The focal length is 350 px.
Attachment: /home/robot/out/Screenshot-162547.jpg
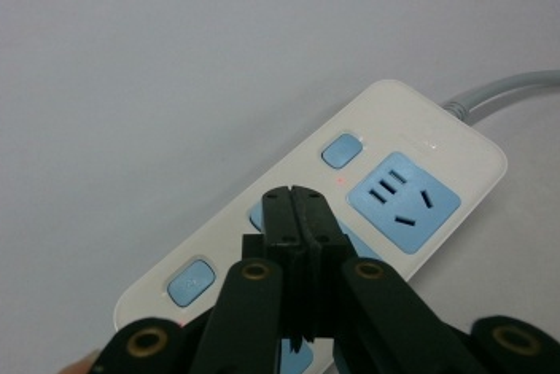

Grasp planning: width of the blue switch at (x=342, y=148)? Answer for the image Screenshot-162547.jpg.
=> 1.1 cm
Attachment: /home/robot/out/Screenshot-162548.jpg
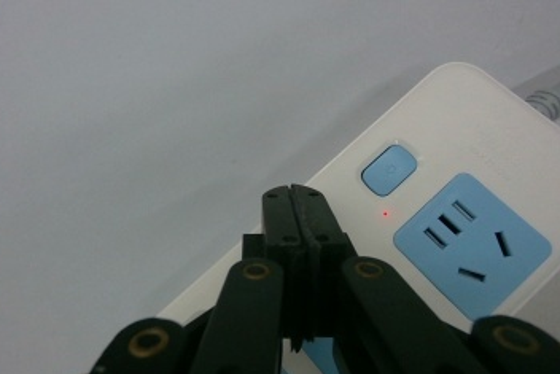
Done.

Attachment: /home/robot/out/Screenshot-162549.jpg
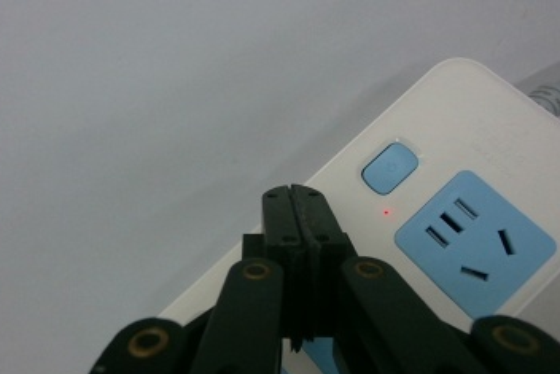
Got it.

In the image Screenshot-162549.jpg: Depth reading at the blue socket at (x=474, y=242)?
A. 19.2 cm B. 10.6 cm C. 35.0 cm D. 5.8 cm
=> B. 10.6 cm
